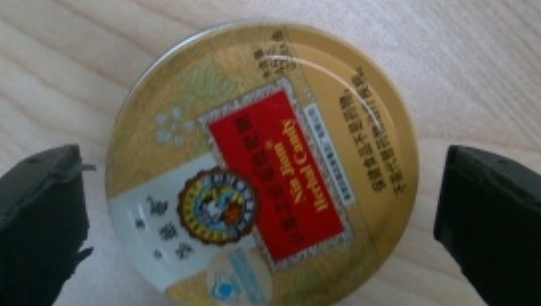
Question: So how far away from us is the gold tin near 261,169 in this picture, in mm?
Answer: about 96 mm

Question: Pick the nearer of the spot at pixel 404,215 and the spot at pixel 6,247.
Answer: the spot at pixel 6,247

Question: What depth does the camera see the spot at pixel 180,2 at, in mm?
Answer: about 107 mm

